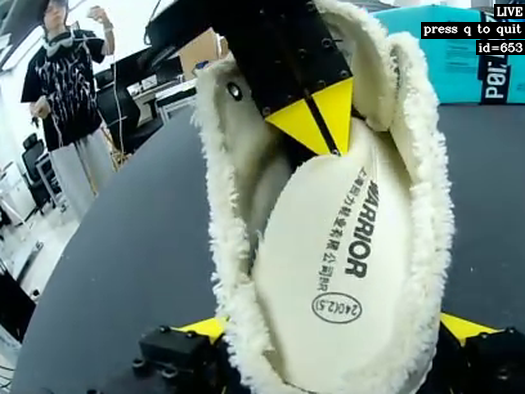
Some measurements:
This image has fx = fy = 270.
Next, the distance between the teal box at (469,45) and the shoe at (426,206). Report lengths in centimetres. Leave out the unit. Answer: 33.9
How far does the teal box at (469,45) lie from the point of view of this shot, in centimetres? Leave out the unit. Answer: 23.6
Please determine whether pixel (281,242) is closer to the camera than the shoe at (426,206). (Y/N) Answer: N
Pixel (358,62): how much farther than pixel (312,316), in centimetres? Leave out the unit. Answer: 3.1
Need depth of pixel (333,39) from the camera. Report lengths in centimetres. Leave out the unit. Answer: 10.1
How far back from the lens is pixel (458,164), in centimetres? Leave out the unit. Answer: 17.9
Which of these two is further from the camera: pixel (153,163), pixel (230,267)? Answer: pixel (153,163)
